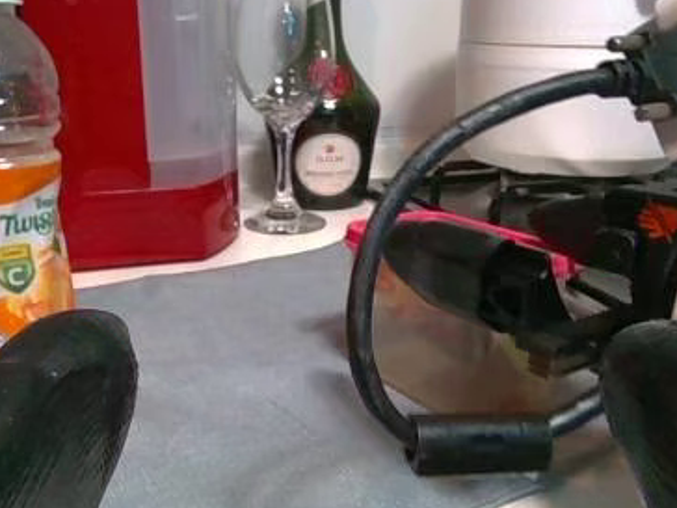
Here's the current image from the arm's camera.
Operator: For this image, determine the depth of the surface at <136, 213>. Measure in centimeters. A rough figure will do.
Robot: 49 cm
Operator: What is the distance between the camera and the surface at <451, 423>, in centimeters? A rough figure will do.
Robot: 20 cm
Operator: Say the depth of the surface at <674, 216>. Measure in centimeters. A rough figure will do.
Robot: 20 cm
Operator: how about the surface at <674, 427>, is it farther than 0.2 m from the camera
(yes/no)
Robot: no
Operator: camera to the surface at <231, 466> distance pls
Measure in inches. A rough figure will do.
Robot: 11 in
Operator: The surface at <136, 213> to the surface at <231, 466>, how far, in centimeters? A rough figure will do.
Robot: 26 cm
